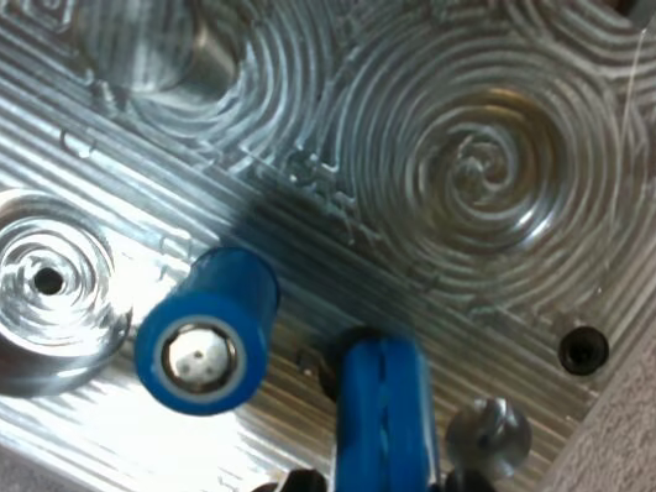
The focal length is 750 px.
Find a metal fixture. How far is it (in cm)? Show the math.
Position in the image: (35, 318)
Edge pixels: (35, 192), (35, 394)
Apparent size = 394 − 192 = 202 px
Physical size ≈ 4.1 cm
Distance = focal length × physical size / apparent size = 750 × 4.1 / 202 = 15.2 cm
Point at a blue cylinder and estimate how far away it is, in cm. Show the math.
Position in the image: (203, 343)
Edge pixels: (171, 294), (262, 376)
Apparent size = √((262 − 171)² + (376 − 294)²) = 122 px
Physical size ≈ 1.7 cm
Distance = focal length × physical size / apparent size = 750 × 1.7 / 122 = 10.5 cm
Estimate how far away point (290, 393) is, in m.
0.156
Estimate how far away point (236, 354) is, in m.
0.106
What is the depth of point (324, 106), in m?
0.143
